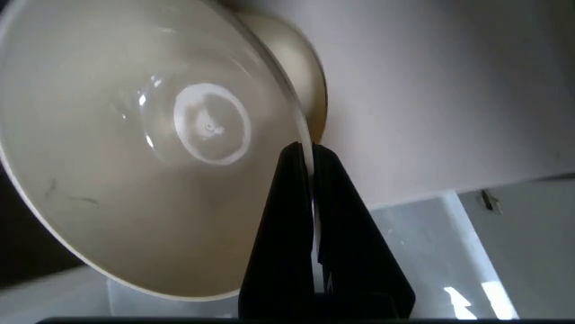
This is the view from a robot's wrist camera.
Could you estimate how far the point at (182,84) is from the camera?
7.2 in

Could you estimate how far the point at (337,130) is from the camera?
8.9 in

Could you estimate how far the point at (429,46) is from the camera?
8.3 in

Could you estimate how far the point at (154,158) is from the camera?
7.7 in

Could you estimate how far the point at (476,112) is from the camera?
8.1 in

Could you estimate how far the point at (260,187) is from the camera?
6.8 in

